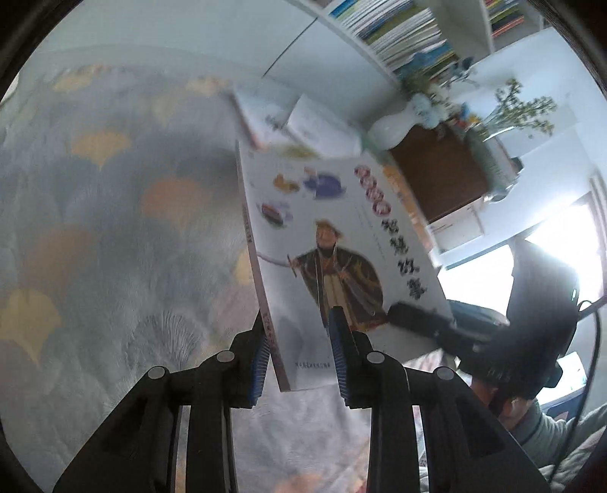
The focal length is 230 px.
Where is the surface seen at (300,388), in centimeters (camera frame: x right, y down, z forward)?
(0.0, 7.0, 10.8)

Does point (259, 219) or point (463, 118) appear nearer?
point (259, 219)

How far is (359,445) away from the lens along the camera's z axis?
6.71 inches

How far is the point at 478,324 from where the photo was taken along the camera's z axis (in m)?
0.139

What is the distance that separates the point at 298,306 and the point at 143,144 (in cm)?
18.0

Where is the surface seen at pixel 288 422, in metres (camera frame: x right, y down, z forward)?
(-0.009, 0.127, 0.143)

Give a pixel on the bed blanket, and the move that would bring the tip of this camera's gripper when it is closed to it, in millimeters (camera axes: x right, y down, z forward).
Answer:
[113, 227], offset (-121, -51, -15)

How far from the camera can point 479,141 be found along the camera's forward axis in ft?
1.629

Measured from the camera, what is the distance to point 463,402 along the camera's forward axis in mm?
49

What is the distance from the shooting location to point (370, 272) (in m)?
0.164

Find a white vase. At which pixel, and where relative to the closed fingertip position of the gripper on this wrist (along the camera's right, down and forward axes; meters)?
(390, 128), offset (0.252, -0.380, 0.424)

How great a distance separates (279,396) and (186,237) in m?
0.133

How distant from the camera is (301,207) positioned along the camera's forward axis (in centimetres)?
17.5

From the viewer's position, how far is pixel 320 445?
0.147 metres

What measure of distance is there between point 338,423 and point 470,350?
13.4 centimetres

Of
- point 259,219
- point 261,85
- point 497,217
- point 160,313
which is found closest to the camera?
point 160,313

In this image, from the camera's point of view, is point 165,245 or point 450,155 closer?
point 165,245

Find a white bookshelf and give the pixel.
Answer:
(475, 28)

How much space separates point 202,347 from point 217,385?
80mm

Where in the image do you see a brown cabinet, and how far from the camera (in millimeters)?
(440,178), 615 millimeters

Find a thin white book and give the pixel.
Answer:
(341, 227)

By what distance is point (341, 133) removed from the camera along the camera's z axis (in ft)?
1.370
